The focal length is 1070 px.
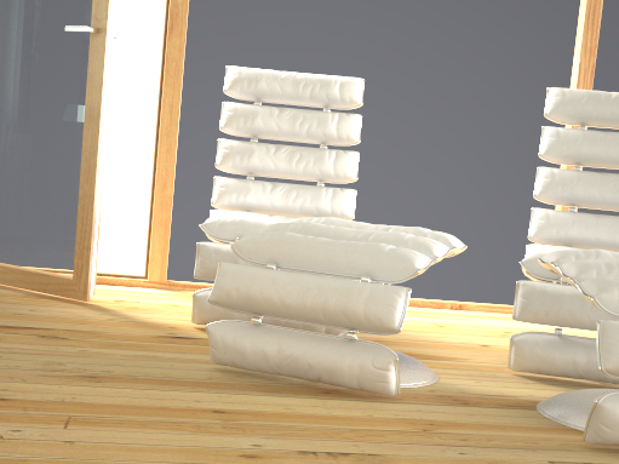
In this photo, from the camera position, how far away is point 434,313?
4770 millimetres

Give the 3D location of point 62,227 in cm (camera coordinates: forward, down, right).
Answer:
(406, -2, -94)

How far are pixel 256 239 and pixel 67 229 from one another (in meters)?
1.27

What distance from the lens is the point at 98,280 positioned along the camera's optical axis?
464 cm

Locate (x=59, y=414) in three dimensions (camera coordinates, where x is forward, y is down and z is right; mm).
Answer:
(2304, 397, -542)

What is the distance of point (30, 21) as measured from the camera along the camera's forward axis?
4.15m

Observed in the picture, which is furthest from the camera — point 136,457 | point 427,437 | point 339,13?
point 339,13

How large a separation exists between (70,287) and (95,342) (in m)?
0.83

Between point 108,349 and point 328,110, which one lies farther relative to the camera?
point 328,110

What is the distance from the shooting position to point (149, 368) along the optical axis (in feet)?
9.52

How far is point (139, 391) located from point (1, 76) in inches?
81.7

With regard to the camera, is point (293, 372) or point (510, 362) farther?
point (510, 362)

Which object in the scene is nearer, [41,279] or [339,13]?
[41,279]

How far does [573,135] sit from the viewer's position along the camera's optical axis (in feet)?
12.9

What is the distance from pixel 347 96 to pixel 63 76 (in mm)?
1120

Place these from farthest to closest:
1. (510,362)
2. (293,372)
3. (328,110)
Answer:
(328,110)
(510,362)
(293,372)

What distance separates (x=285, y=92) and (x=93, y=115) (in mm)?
817

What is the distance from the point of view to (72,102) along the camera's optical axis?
403cm

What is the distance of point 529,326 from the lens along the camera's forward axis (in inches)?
182

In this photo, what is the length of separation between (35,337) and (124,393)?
2.44 ft

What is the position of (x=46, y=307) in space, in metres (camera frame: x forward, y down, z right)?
(3.84, 0.27, -0.95)

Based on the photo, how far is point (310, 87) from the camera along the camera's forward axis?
4.36 metres

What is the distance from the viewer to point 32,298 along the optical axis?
4.02 metres
